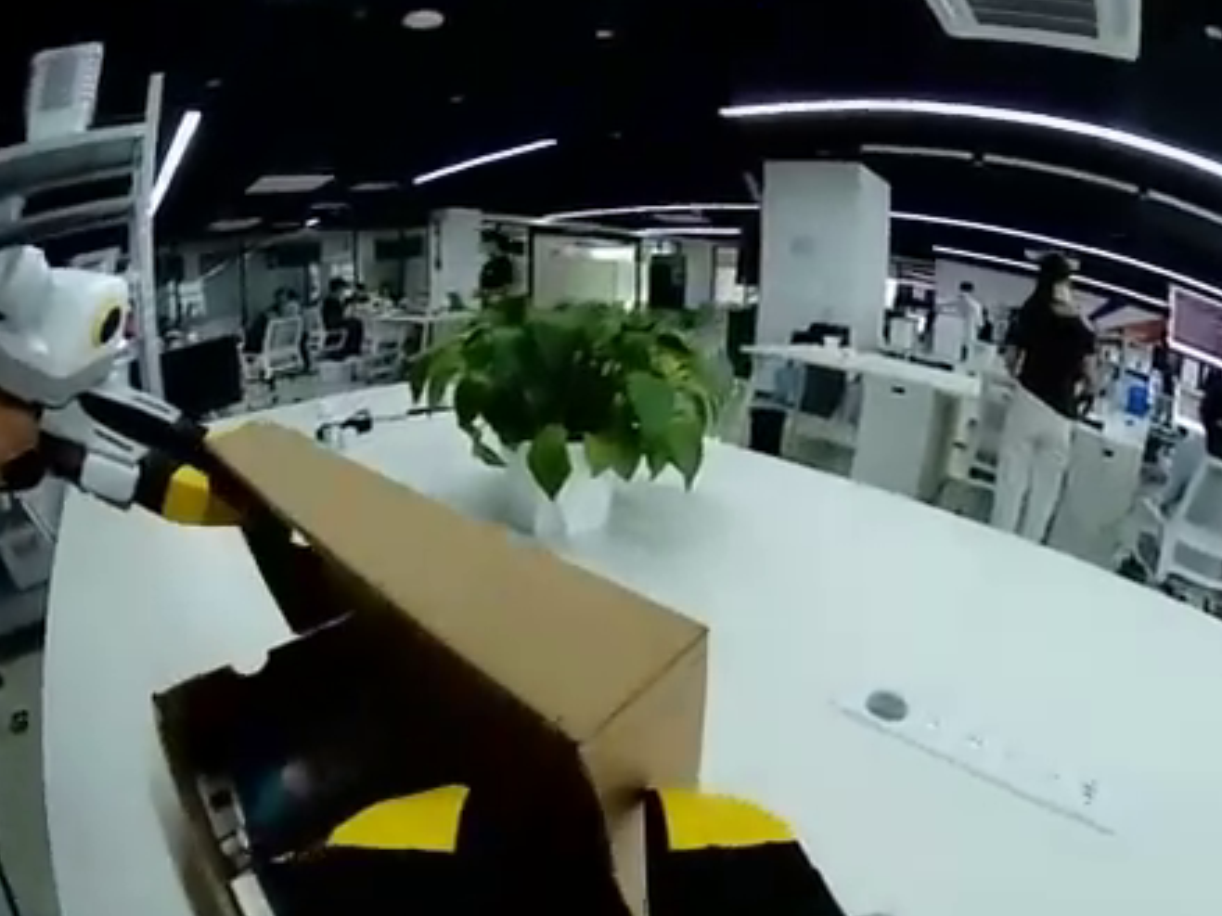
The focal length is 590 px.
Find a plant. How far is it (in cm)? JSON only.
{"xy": [608, 382], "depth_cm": 62.5}
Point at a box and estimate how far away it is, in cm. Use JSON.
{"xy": [572, 680], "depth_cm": 11.6}
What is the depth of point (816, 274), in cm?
466.3
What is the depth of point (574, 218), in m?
5.855
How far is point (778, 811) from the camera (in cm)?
34.1
